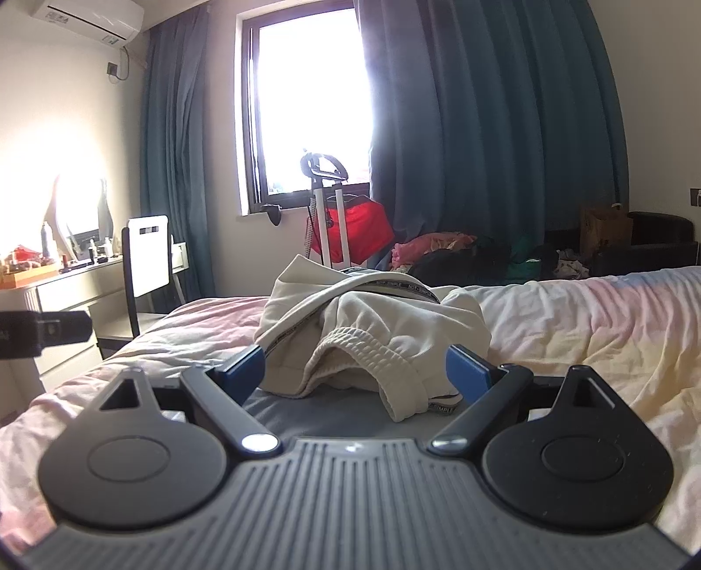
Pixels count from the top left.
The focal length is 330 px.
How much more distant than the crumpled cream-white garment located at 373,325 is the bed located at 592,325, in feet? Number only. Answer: 0.3
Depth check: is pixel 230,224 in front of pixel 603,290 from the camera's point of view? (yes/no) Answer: No.
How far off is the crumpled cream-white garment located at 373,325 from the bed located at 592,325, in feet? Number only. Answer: 1.4
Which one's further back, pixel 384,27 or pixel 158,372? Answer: pixel 384,27
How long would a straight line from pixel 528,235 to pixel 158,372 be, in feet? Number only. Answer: 5.5
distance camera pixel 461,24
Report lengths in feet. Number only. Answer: 4.4
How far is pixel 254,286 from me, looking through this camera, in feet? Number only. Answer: 6.2
